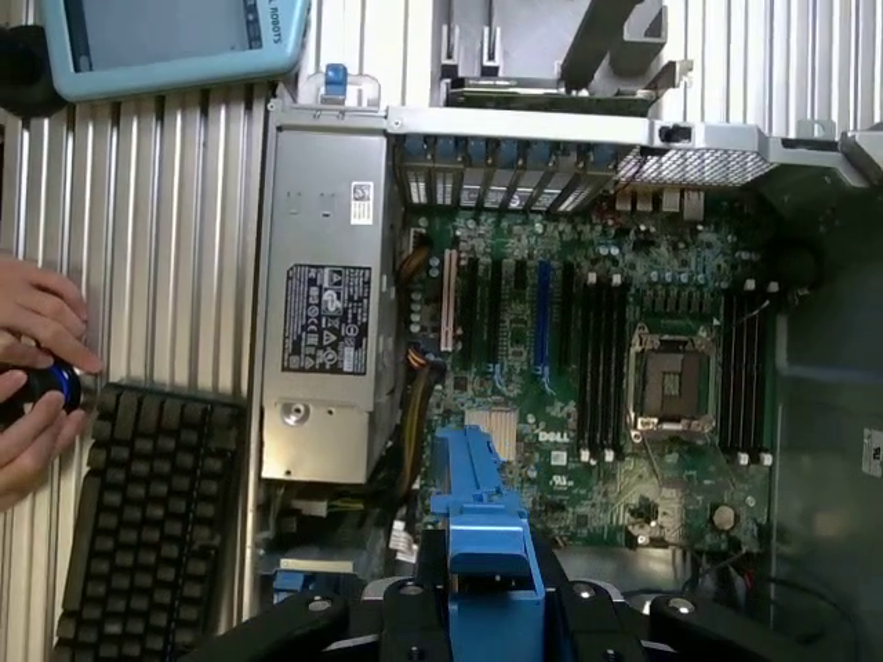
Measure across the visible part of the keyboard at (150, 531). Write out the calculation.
True size ≈ 12.2 cm
Edges: (77, 519), (222, 543)
Size in pixels = √((222 − 77)² + (543 − 519)²) = 147 px
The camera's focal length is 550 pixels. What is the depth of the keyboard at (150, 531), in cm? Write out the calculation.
Depth = focal length × true size / size in pixels = 550 × 12.2 / 147 = 45.6 cm
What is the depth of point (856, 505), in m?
0.380
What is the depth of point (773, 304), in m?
0.470
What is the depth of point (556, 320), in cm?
47.1
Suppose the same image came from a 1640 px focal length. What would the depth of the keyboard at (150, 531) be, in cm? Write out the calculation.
Depth = focal length × true size / size in pixels = 1640 × 12.2 / 147 = 136.1 cm
